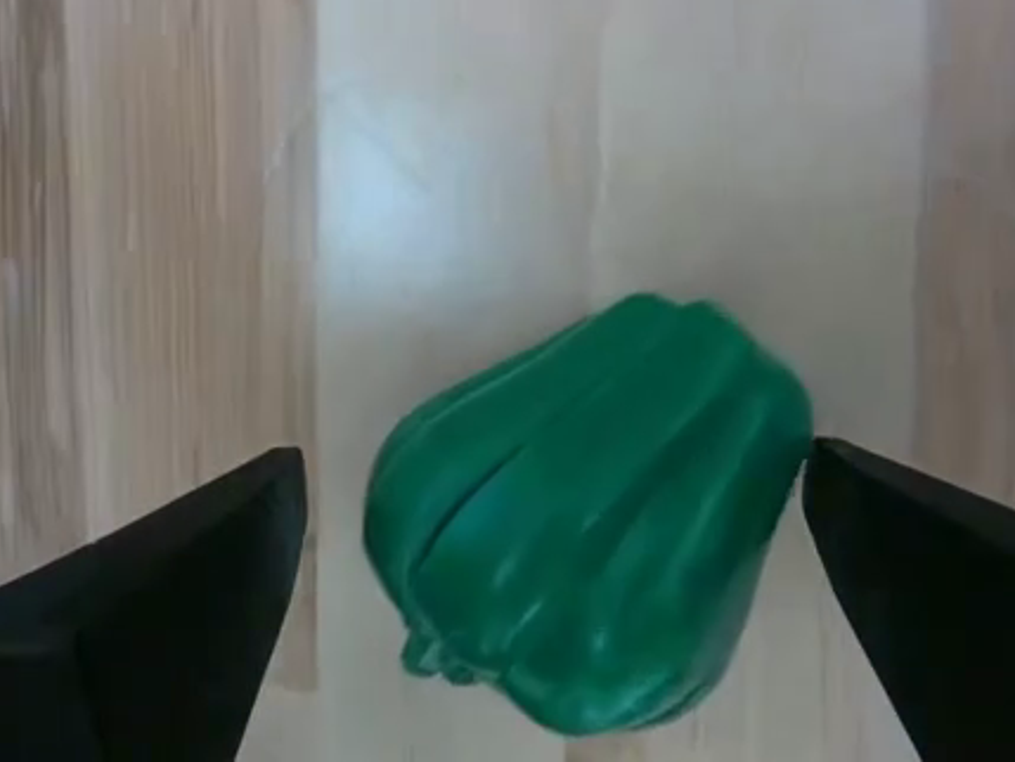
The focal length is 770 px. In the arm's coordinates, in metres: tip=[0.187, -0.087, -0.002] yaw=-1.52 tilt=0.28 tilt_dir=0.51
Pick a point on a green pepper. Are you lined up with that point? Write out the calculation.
Green pepper: at (587, 517)
Where the gripper would land: (551, 477)
Error right in the image ≈ 0.005 m
Error up in the image ≈ 0.002 m
Image right, in the arm's axes = (cos(yaw), sin(yaw)) = (cos(-1.52), sin(-1.52)) = (0.051, -0.999)
Image up, in the arm's axes = (-sin(yaw), cos(yaw)) = (0.999, 0.051)
Move = error right × image right + error up × image up = 0.005 × (0.051, -0.999) + 0.002 × (0.999, 0.051) = (0.002, -0.005) m
Target = tip + move = (0.187, -0.087) + (0.002, -0.005) = (0.189, -0.092) m
Length of the move = √(0.002² + (-0.005)²) = 0.005 m
Lined up (within 0.02 m)? 0.005 < 0.02, so yes
